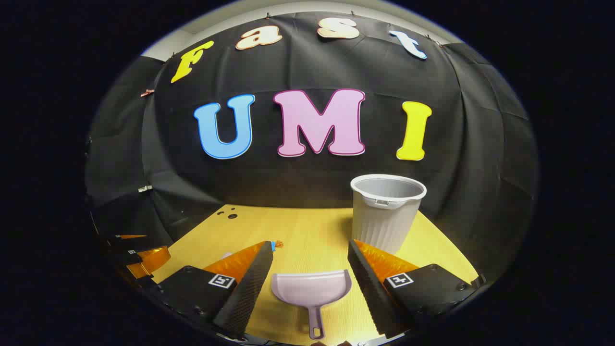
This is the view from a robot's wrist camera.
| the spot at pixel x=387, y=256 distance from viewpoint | 10 centimetres |
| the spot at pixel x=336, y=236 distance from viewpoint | 54 centimetres |
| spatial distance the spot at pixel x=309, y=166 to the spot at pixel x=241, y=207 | 49 centimetres |
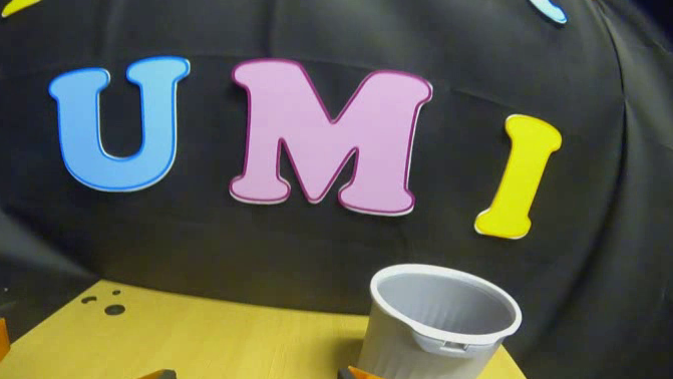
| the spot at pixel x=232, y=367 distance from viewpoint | 45 centimetres |
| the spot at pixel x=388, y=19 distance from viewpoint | 50 centimetres |
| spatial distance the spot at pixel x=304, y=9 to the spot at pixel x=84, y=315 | 84 centimetres |
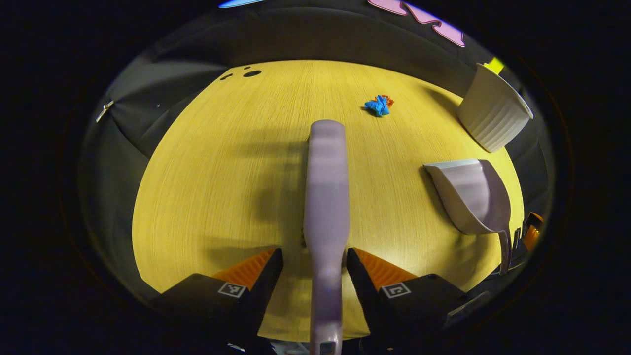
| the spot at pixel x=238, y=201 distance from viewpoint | 17 centimetres |
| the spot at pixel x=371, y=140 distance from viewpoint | 21 centimetres |
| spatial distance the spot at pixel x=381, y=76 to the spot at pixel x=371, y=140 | 33 centimetres |
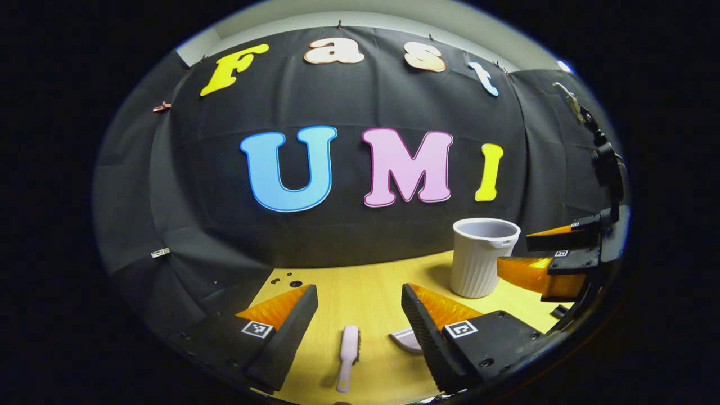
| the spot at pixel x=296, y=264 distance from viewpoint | 70 centimetres |
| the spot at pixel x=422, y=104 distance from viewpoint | 57 centimetres |
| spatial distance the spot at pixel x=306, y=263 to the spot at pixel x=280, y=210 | 28 centimetres |
